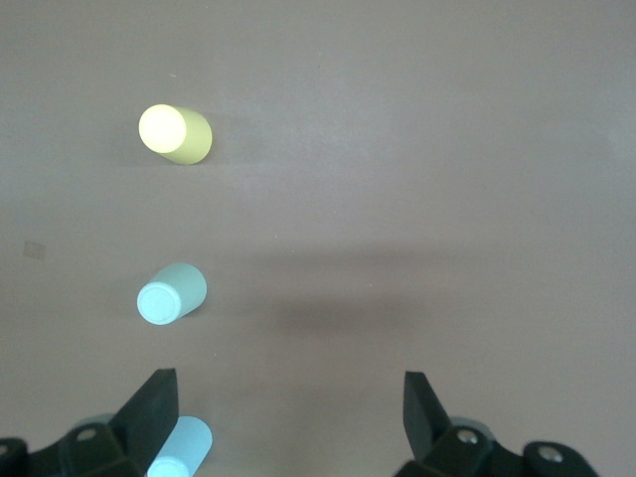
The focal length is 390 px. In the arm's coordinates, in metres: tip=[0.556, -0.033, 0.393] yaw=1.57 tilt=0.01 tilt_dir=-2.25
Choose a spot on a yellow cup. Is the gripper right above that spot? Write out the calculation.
Yellow cup: pixel (173, 131)
Where the gripper would land: (312, 251)
Gap right in the picture ≈ -0.159 m
Gap up in the picture ≈ 0.158 m
Picture right, in the arm's axes = (cos(yaw), sin(yaw)) = (cos(1.57), sin(1.57)) = (0.001, 1.000)
Picture up, in the arm's axes = (-sin(yaw), cos(yaw)) = (-1.000, 0.001)
Move = gap right · picture right + gap up · picture up = -0.159 · (0.001, 1.000) + 0.158 · (-1.000, 0.001) = (-0.158, -0.159) m
Goal = tip + move = (0.556, -0.033) + (-0.158, -0.159) = (0.398, -0.192) m
Length of the move = √((-0.158)² + (-0.159)²) = 0.224 m
Lined up (within 0.02 m)? 0.224 ≥ 0.02, so no
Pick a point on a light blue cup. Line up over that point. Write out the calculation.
Light blue cup: pixel (177, 290)
Where the gripper would land: (312, 251)
Gap right in the picture ≈ -0.169 m
Gap up in the picture ≈ -0.037 m
Picture right, in the arm's axes = (cos(yaw), sin(yaw)) = (cos(1.57), sin(1.57)) = (0.001, 1.000)
Picture up, in the arm's axes = (-sin(yaw), cos(yaw)) = (-1.000, 0.001)
Move = gap right · picture right + gap up · picture up = -0.169 · (0.001, 1.000) + (-0.037) · (-1.000, 0.001) = (0.037, -0.169) m
Goal = tip + move = (0.556, -0.033) + (0.037, -0.169) = (0.593, -0.202) m
Length of the move = √(0.037² + (-0.169)²) = 0.173 m
Lined up already (within 0.02 m)? 0.173 ≥ 0.02, so no
